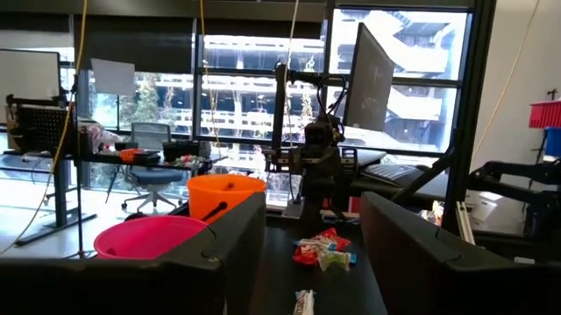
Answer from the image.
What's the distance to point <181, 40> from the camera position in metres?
About 3.28m
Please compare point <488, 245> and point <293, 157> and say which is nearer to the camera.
Point <293, 157>
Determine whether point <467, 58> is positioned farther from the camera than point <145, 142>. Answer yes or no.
No
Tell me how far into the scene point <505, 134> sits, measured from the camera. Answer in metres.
About 2.91m
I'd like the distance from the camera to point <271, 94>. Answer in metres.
About 3.39m
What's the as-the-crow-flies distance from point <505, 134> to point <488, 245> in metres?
About 2.88m
